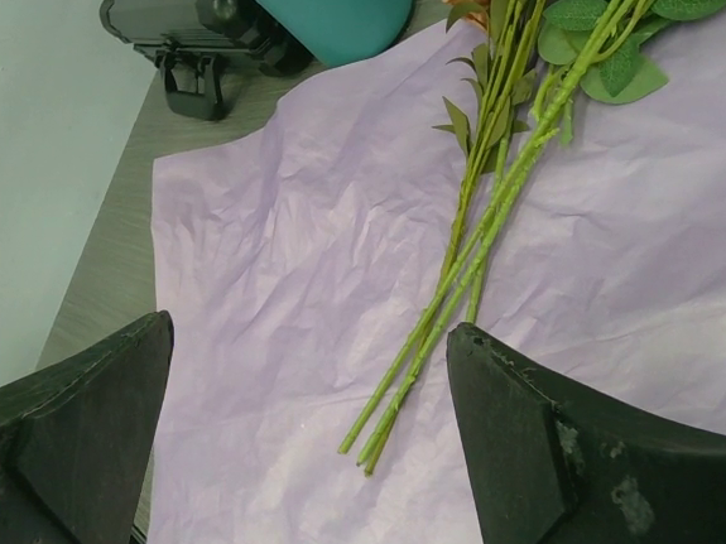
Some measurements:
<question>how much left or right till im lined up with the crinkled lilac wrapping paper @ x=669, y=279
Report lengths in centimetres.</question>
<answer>right by 16.5 centimetres</answer>
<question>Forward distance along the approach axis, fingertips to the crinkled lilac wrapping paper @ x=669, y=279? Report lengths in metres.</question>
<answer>approx. 0.073 metres</answer>
